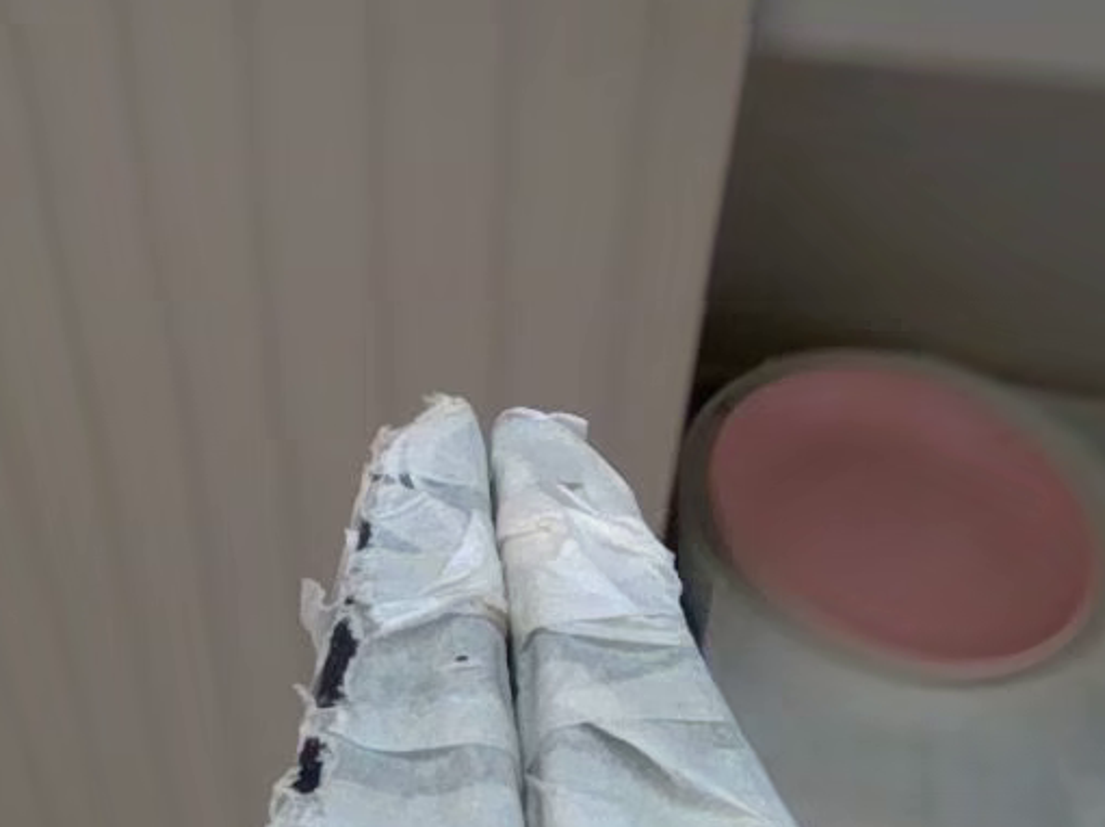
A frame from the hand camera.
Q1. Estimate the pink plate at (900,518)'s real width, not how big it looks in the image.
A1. 20.4 centimetres

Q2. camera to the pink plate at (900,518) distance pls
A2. 74.9 centimetres

